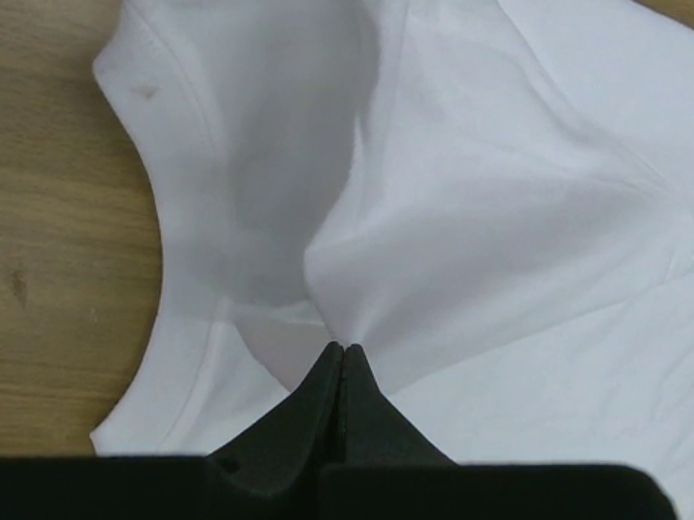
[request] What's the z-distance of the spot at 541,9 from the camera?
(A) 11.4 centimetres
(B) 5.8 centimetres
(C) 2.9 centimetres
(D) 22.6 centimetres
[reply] D
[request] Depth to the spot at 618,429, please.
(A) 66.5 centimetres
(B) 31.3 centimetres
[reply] B
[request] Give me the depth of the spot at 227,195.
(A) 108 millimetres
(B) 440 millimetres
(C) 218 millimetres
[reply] C
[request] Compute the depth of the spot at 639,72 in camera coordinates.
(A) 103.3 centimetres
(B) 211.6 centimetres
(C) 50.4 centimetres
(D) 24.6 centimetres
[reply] D
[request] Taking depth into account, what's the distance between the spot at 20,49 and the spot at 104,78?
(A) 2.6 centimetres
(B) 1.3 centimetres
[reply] A
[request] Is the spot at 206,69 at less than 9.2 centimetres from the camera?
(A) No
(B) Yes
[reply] A
